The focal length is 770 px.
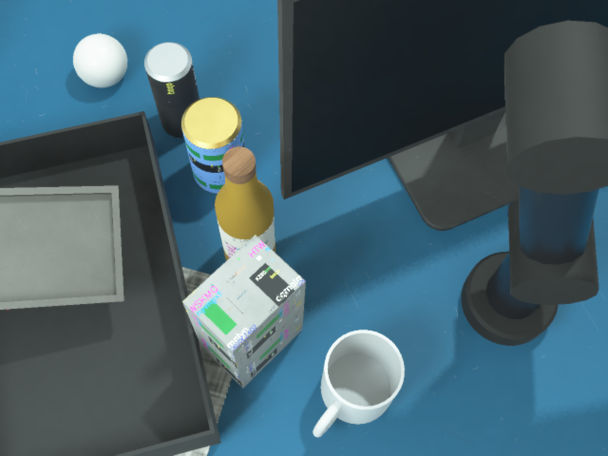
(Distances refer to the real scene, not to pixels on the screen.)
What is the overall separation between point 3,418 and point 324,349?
0.356m

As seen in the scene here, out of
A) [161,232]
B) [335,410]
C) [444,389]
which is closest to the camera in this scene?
[335,410]

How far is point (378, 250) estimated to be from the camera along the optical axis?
91.3 centimetres

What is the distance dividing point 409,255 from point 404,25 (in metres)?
0.346

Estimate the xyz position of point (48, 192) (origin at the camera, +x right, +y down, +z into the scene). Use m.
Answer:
(-0.267, -0.037, 0.803)

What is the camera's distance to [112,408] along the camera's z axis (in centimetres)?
83.2

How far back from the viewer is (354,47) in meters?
0.629

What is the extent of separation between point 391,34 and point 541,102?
193 millimetres

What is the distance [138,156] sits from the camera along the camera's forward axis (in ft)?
3.125

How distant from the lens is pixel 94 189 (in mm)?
817

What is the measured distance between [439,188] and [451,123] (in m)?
0.107

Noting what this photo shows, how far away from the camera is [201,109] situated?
84.3 cm

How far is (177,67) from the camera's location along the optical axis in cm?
84.9

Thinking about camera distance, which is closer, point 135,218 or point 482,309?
point 482,309

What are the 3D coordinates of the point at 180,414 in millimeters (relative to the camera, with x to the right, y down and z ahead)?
(-134, 203, 831)

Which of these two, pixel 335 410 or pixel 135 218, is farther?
pixel 135 218

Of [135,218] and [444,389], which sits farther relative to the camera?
[135,218]

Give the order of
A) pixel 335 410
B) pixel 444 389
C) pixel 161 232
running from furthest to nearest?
pixel 161 232, pixel 444 389, pixel 335 410

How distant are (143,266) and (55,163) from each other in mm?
176

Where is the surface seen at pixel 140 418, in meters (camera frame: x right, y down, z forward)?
(-0.177, 0.206, 0.828)

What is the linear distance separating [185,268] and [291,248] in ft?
0.414

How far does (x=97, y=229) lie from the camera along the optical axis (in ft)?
2.705

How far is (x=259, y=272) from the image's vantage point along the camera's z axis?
71.6cm
